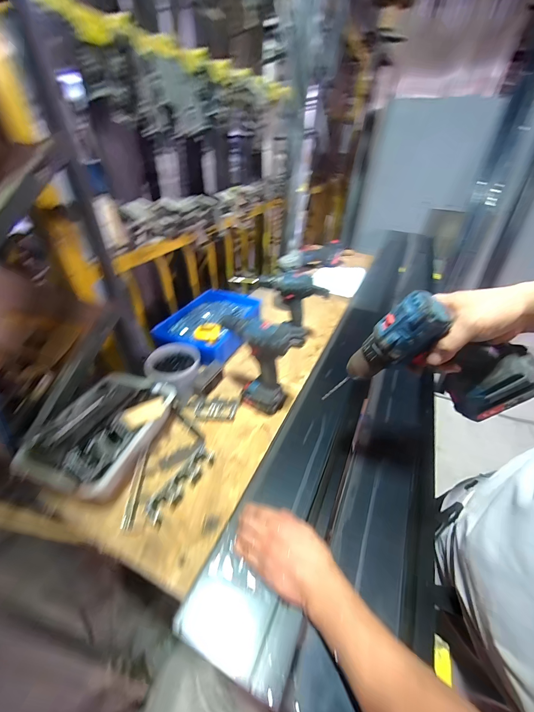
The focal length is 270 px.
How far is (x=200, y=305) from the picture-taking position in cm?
90.9

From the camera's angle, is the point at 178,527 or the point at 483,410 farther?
the point at 178,527

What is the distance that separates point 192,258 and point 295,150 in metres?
0.696

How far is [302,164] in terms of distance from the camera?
50.26 inches

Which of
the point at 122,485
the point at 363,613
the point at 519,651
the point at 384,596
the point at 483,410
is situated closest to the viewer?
the point at 519,651

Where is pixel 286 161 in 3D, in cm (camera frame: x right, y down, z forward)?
(9.4, -91.6, 128.8)

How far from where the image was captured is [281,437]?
0.585 meters

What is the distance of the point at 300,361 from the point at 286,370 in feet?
0.221

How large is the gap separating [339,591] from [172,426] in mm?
414

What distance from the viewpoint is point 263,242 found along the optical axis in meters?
2.044

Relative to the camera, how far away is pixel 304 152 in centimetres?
121.1

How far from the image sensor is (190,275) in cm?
108.6

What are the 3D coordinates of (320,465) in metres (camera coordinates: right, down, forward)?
(0.110, 0.224, 0.561)

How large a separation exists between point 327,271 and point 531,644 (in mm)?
1367

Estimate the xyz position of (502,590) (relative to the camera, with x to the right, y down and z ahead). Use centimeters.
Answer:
(22.7, 22.6, 26.4)

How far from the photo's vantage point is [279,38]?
0.804 metres

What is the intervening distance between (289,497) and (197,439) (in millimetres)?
216

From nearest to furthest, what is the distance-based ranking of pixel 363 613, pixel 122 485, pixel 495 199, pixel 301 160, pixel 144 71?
pixel 363 613 < pixel 122 485 < pixel 144 71 < pixel 301 160 < pixel 495 199

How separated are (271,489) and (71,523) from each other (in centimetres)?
33.3

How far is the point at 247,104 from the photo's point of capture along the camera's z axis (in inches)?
40.44

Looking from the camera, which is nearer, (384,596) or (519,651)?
(519,651)

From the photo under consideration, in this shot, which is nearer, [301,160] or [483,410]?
[483,410]

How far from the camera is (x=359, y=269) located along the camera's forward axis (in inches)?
52.89
